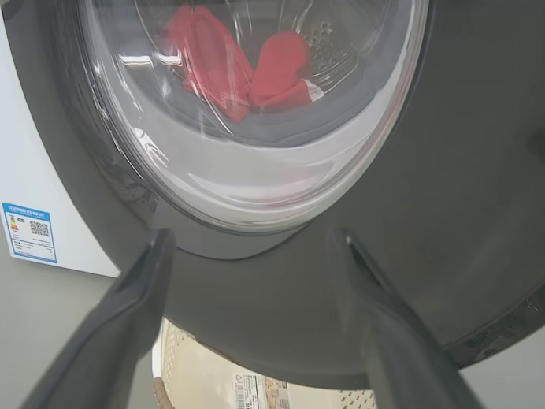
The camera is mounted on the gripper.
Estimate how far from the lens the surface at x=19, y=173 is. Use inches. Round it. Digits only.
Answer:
20
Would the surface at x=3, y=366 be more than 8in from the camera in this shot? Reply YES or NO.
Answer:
YES
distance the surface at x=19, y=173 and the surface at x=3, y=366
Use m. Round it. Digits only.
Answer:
0.27
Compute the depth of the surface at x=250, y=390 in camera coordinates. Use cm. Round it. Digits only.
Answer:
57
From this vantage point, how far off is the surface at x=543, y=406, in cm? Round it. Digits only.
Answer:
69
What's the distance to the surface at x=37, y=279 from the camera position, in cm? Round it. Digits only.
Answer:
62
